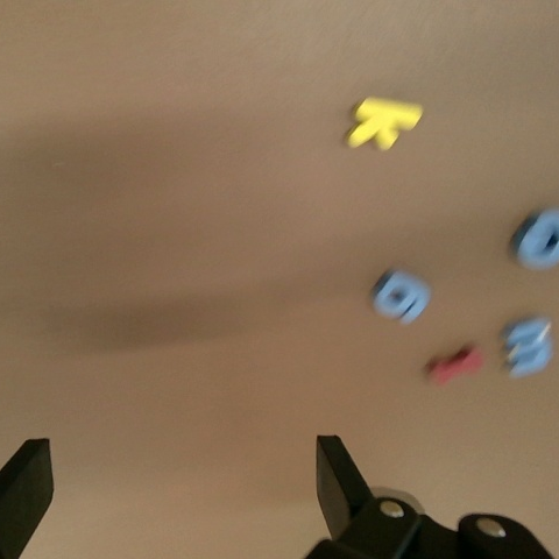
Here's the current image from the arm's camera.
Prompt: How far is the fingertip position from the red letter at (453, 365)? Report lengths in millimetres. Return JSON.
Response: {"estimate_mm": 222}

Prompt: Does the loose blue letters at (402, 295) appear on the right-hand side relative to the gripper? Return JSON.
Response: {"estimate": true}

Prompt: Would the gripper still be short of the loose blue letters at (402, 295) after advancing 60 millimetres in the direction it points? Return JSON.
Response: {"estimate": true}

